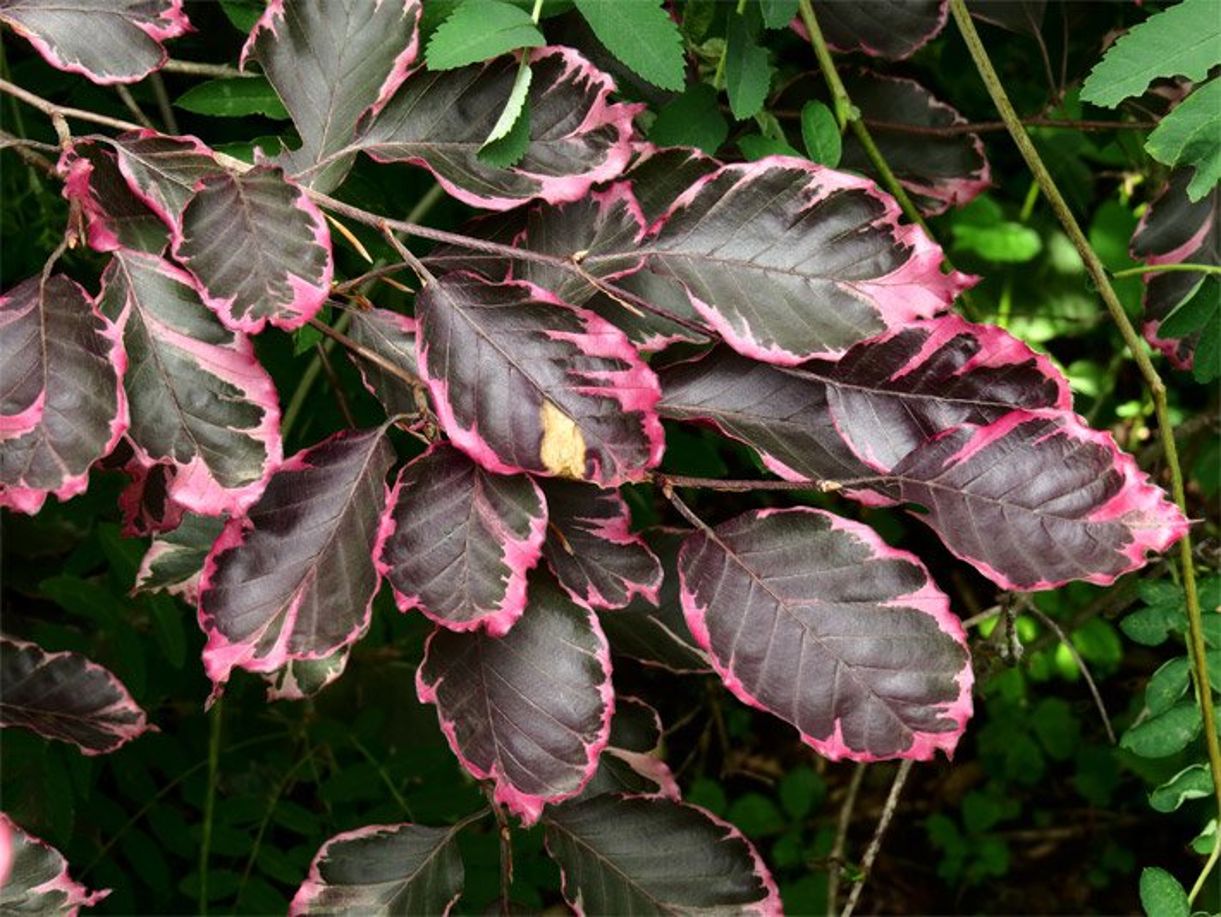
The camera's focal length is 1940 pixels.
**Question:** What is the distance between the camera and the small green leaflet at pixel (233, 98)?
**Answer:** 46.9 centimeters

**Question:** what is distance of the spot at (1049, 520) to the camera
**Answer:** 39.3 centimeters

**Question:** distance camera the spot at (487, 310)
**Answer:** 40.1 centimeters

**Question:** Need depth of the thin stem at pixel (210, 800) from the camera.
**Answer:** 59.1 centimeters

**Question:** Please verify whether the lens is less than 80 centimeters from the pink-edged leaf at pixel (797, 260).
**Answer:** yes

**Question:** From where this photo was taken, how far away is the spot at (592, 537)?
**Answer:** 41.5 centimeters

